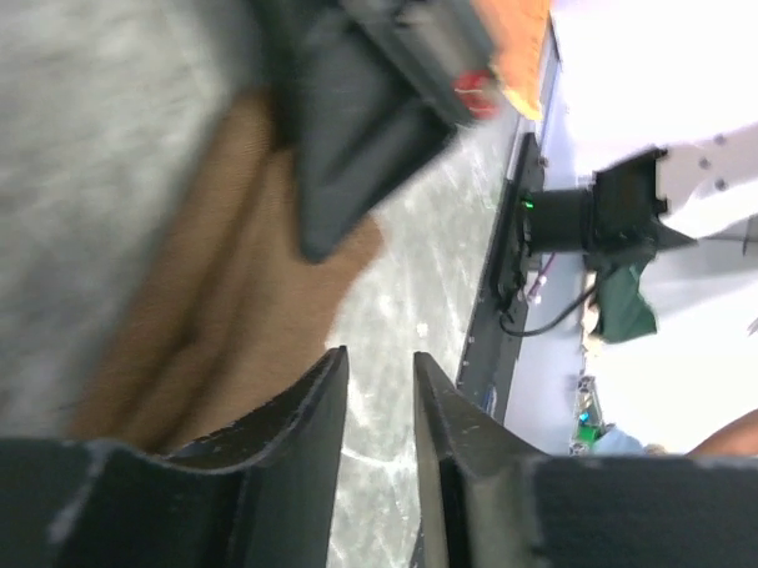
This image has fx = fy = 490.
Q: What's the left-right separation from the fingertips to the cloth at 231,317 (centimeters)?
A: left 5.1
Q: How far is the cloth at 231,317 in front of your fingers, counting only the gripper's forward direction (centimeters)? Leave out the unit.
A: 2.1
